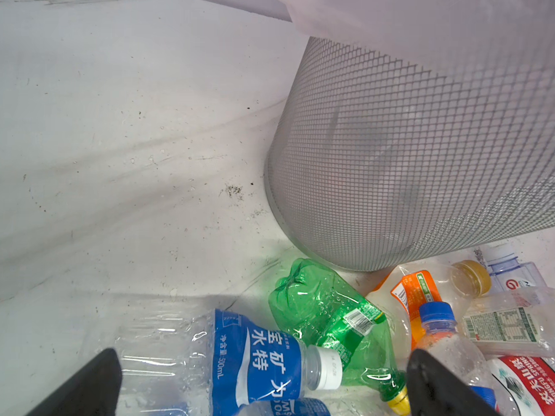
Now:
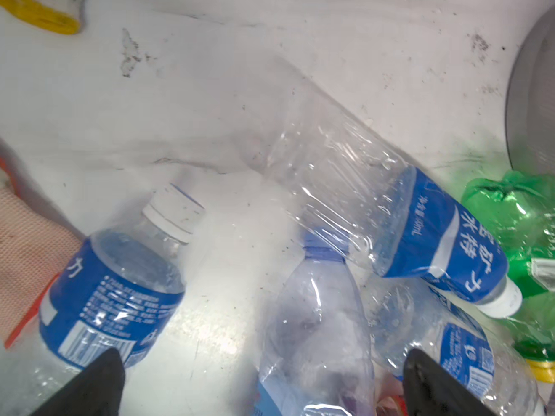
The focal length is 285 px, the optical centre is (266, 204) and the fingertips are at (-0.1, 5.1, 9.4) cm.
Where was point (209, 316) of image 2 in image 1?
out of view
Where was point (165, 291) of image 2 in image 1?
out of view
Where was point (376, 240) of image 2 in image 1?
[194, 404]
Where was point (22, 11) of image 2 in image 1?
out of view
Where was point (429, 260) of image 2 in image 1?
[234, 396]
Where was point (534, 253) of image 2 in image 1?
[340, 312]
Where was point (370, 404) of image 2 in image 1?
out of view
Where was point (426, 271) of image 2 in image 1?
[238, 405]
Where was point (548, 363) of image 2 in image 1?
[402, 393]
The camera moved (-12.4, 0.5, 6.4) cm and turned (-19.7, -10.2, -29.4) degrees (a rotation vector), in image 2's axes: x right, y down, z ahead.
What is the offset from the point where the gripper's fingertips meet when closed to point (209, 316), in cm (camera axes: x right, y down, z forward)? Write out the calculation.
In image 1: out of view, so can't triangulate
Depth by eye ≈ 20.8 cm
Right of the camera ≈ -4.2 cm
Down from the camera ≈ 7.7 cm
Offset = (right, down, depth) - fingertips = (-4.2, 7.7, 20.8) - (-0.1, 5.1, 9.4) = (-4.1, 2.6, 11.4) cm
Between the fingers? no
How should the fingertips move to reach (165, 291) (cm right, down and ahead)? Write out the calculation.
In image 1: out of view, so can't triangulate
Depth by eye ≈ 15.4 cm
Right of the camera ≈ -5.5 cm
Down from the camera ≈ 4.4 cm
Offset = (right, down, depth) - fingertips = (-5.5, 4.4, 15.4) - (-0.1, 5.1, 9.4) = (-5.4, -0.7, 6.0) cm
Between the fingers? no
